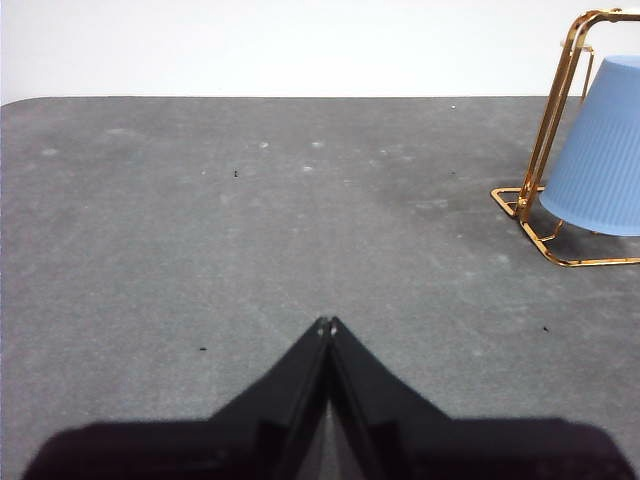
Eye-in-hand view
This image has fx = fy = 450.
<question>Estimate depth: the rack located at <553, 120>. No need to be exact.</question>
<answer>36 centimetres</answer>
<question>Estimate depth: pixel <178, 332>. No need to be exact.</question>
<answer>29 centimetres</answer>
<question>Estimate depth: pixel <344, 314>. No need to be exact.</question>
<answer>30 centimetres</answer>
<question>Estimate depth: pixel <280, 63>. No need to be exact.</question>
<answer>69 centimetres</answer>
